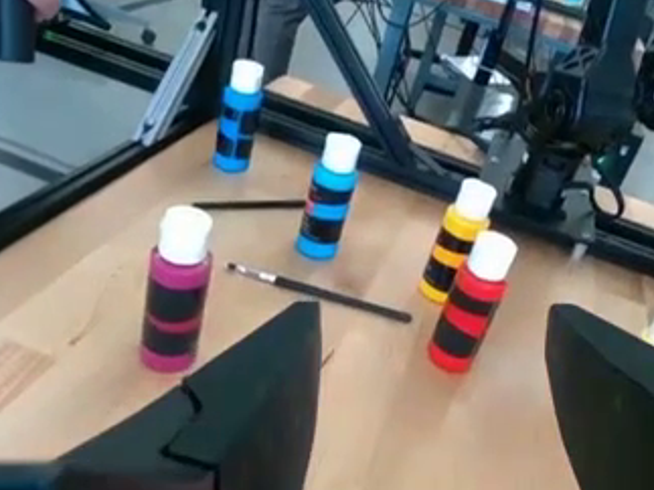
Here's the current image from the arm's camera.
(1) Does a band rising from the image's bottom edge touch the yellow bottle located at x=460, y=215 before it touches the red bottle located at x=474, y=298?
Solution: no
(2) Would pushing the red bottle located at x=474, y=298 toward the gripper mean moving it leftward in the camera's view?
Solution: yes
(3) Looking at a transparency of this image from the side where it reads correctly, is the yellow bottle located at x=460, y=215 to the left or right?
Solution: right
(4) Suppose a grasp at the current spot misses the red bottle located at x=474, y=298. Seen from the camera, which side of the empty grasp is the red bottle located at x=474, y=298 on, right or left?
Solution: right
